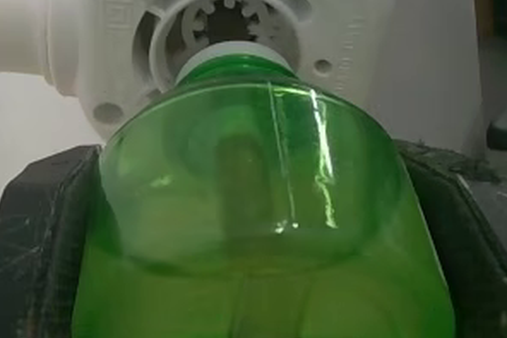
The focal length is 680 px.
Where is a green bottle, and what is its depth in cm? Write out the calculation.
Location: (262, 306)
Opposite edges: (89, 221), (442, 280)
Apparent span = sqrt((442 - 89)^2 + (280 - 221)^2) = 358 px
True span ≈ 3.9 cm
Distance = focal length * true span / apparent span = 680 * 3.9 / 358 = 7.4 cm
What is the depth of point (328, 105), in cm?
8.1
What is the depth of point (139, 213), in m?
0.074
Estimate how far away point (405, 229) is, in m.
0.072
